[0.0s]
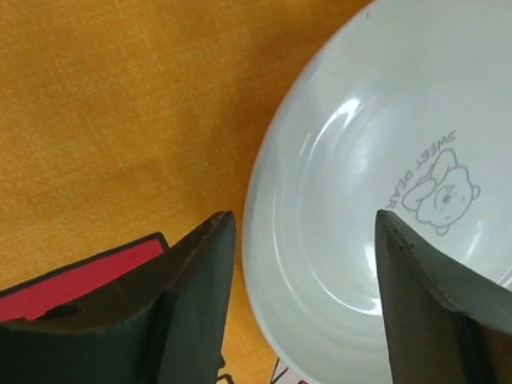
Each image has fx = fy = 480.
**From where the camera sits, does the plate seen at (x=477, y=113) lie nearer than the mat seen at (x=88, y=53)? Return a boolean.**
False

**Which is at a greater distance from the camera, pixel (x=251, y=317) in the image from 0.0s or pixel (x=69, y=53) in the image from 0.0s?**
Pixel (x=251, y=317) in the image from 0.0s

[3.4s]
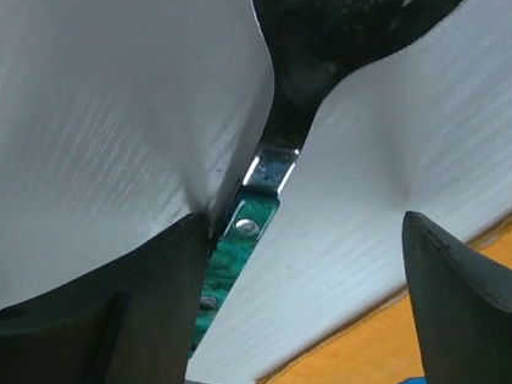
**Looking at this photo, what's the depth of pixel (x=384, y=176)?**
0.139 meters

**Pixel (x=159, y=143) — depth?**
0.130 meters

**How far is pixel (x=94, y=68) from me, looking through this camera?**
0.113 meters

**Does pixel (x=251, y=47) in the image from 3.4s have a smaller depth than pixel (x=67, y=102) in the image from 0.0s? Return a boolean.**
True

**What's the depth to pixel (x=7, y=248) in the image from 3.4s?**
0.164 meters

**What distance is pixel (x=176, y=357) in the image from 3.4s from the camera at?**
0.119 meters

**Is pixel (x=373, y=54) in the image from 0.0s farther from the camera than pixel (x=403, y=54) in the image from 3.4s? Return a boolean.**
True

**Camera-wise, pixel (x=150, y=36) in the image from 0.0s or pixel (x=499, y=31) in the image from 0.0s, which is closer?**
Pixel (x=150, y=36) in the image from 0.0s

